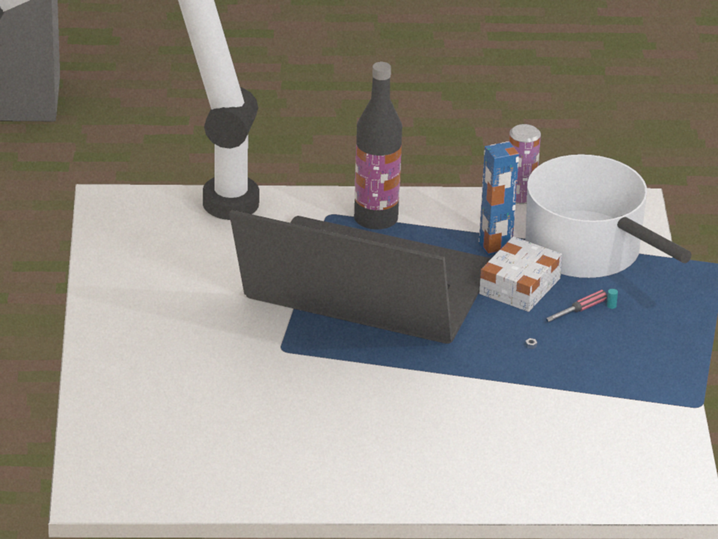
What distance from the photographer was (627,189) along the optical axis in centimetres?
524.1

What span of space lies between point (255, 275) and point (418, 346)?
0.289 meters

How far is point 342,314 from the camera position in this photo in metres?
5.024

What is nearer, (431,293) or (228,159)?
(431,293)

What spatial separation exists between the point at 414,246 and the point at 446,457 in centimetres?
54.5

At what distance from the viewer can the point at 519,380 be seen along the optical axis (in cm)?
492.0

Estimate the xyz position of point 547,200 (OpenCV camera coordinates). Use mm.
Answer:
(321, -118, 5270)

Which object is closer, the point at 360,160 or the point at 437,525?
the point at 437,525

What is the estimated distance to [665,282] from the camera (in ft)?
16.892

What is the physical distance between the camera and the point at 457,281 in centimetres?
511.5

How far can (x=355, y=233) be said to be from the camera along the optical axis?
17.123 ft

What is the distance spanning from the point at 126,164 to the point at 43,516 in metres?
1.238

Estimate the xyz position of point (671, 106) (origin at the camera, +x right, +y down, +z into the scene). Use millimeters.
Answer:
(733, -382, 7263)

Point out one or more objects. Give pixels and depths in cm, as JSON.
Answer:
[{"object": "bottle", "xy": [378, 156], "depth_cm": 516.4}, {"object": "laptop", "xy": [357, 275], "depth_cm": 492.0}]

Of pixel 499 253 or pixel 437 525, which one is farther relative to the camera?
pixel 499 253

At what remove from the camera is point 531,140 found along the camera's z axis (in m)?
5.250

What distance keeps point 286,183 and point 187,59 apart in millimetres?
574

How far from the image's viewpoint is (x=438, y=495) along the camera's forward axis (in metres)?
4.683
